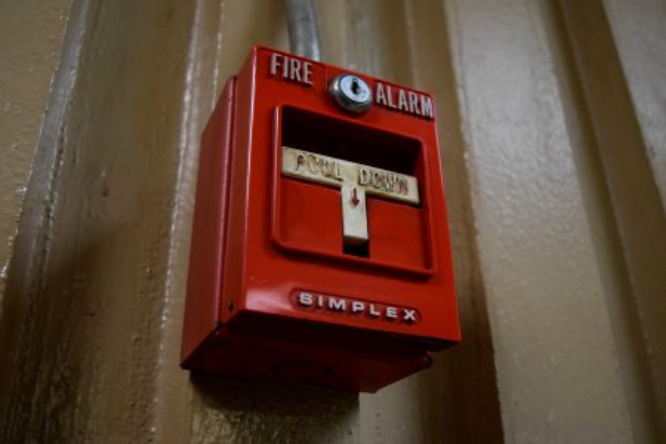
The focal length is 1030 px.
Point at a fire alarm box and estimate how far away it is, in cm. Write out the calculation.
Pixel: (318, 231)
Edge pixels: (315, 62), (321, 382)
Size in pixels = sqrt((321 - 315)**2 + (382 - 62)**2) = 320 px
True size ~ 13.5 cm
Depth = focal length * true size / size in pixels = 1030 * 13.5 / 320 = 43.5 cm
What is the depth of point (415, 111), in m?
0.477
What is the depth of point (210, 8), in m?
0.562
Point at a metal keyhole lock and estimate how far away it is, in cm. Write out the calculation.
Pixel: (351, 93)
Edge pixels: (333, 80), (370, 105)
Size in pixels = sqrt((370 - 333)**2 + (105 - 80)**2) = 45 px
True size ~ 2.0 cm
Depth = focal length * true size / size in pixels = 1030 * 2.0 / 45 = 45.8 cm
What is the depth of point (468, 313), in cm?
53.6
